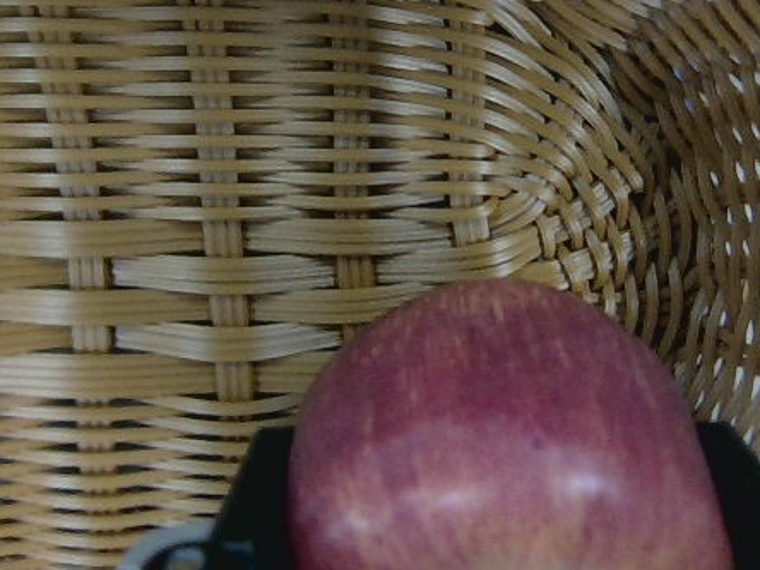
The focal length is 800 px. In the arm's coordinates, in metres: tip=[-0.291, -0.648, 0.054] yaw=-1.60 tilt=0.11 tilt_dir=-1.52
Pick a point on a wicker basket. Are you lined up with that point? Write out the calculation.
Wicker basket: at (225, 101)
Spot straight below the gripper: (461, 381)
Offset right in the image ~ -0.054 m
Offset up in the image ~ 0.071 m
Image right, in the arm's axes = (cos(yaw), sin(yaw)) = (cos(-1.60), sin(-1.60)) = (-0.029, -1.000)
Image up, in the arm's axes = (-sin(yaw), cos(yaw)) = (1.000, -0.029)
Move = offset right * image right + offset up * image up = -0.054 * (-0.029, -1.000) + 0.071 * (1.000, -0.029) = (0.073, 0.052) m
Goal = tip + move = (-0.291, -0.648) + (0.073, 0.052) = (-0.218, -0.596) m
Distance to move = sqrt(0.073**2 + 0.052**2) = 0.090 m
Lined up (within 0.02 m)? 0.090 >= 0.02, so no
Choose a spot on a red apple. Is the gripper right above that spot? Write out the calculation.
Red apple: at (505, 445)
Spot straight below the gripper: (461, 381)
Offset right in the image ~ -0.005 m (measured parallel to the ground, though from here the point appears right of the landing spot)
Offset up in the image ~ 0.021 m (measured parallel to the ground, though from here the point appears below the landing spot)
Image right, in the arm's axes = (cos(yaw), sin(yaw)) = (cos(-1.60), sin(-1.60)) = (-0.029, -1.000)
Image up, in the arm's axes = (-sin(yaw), cos(yaw)) = (1.000, -0.029)
Move = offset right * image right + offset up * image up = -0.005 * (-0.029, -1.000) + 0.021 * (1.000, -0.029) = (0.021, 0.004) m
Goal = tip + move = (-0.291, -0.648) + (0.021, 0.004) = (-0.270, -0.644) m
Distance to move = sqrt(0.021**2 + 0.004**2) = 0.021 m
Lined up (within 0.02 m)? 0.021 >= 0.02, so no
